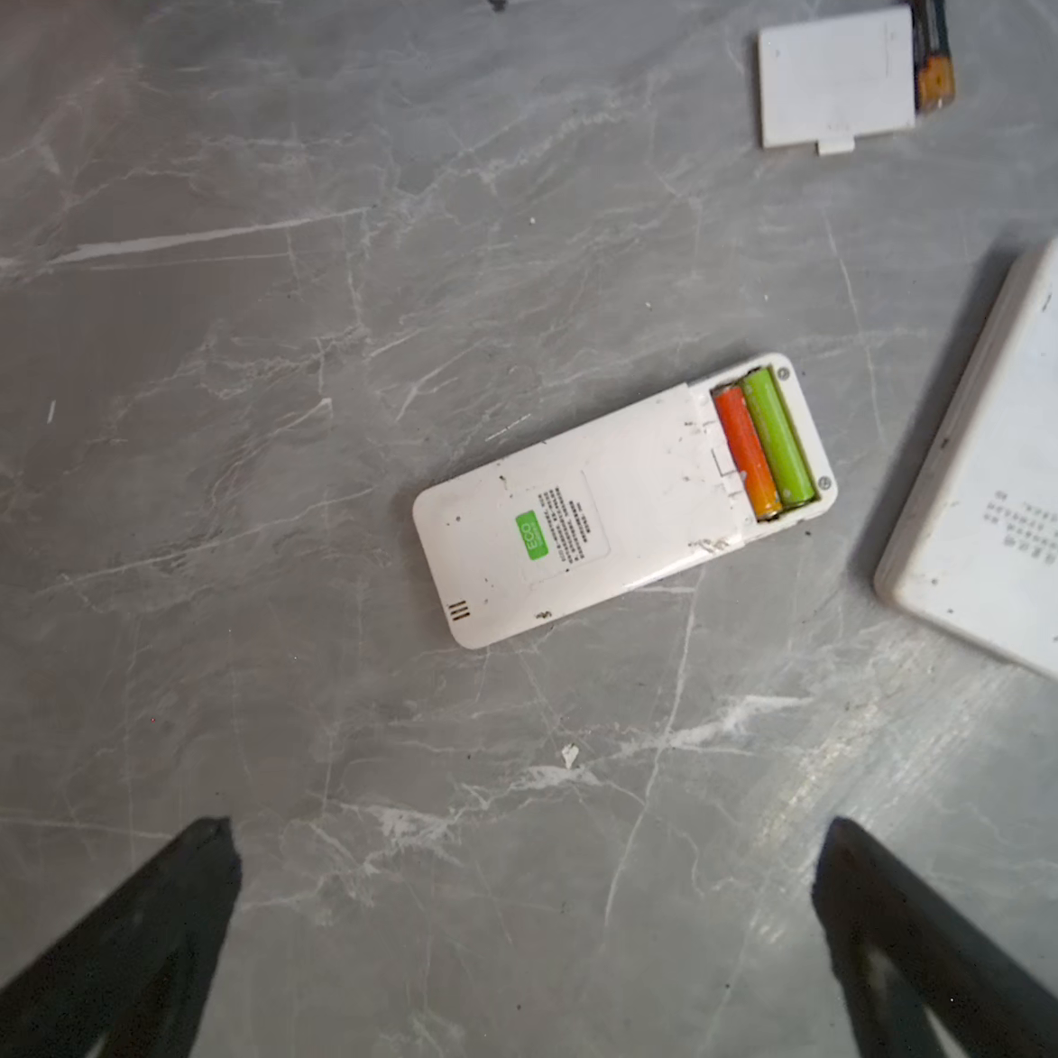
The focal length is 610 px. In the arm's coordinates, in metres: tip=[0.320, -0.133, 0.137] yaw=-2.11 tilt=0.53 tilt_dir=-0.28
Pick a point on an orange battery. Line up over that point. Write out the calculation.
Orange battery: pixel (730, 400)
Where the gripper would land: (570, 674)
Gap right in the image: about 0.055 m
Gap up in the image: about 0.090 m
Image right, in the arm's axes = (cos(yaw), sin(yaw)) = (cos(-2.11), sin(-2.11)) = (-0.513, -0.858)
Image up, in the arm's axes = (-sin(yaw), cos(yaw)) = (0.858, -0.513)
Move = gap right * image right + gap up * image up = 0.055 * (-0.513, -0.858) + 0.090 * (0.858, -0.513) = (0.049, -0.093) m
Goal = tip + move = (0.320, -0.133) + (0.049, -0.093) = (0.369, -0.226) m
Distance to move = sqrt(0.049^2 + (-0.093)^2) = 0.105 m
Already lined up (within 0.02 m)? 0.105 >= 0.02, so no
